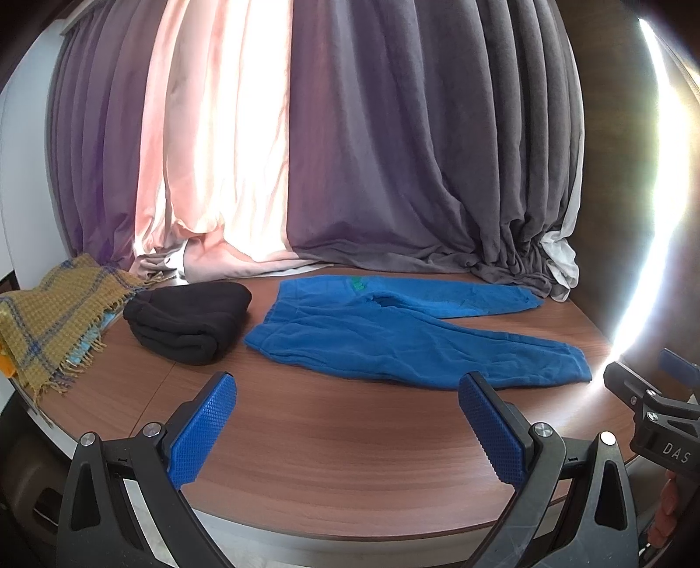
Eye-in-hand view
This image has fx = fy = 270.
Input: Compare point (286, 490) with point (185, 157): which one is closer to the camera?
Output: point (286, 490)
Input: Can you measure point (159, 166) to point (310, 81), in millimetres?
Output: ~453 mm
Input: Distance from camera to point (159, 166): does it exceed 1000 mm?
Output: no
